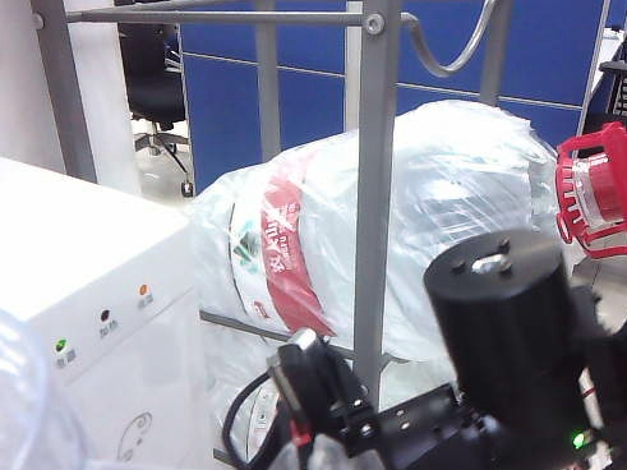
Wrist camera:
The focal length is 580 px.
Operator: Depth to the spot at pixel (x=337, y=282), please.
(A) 30.7 centimeters
(B) 52.3 centimeters
Robot: B
Operator: Please tell me the depth of the spot at pixel (x=604, y=160) as seen from the camera.
(A) 31.1 centimeters
(B) 21.0 centimeters
(C) 46.2 centimeters
Robot: C
Operator: how much further is the spot at pixel (x=294, y=96) than the spot at pixel (x=179, y=307) from the cam
(A) 137.6 centimeters
(B) 226.4 centimeters
Robot: A
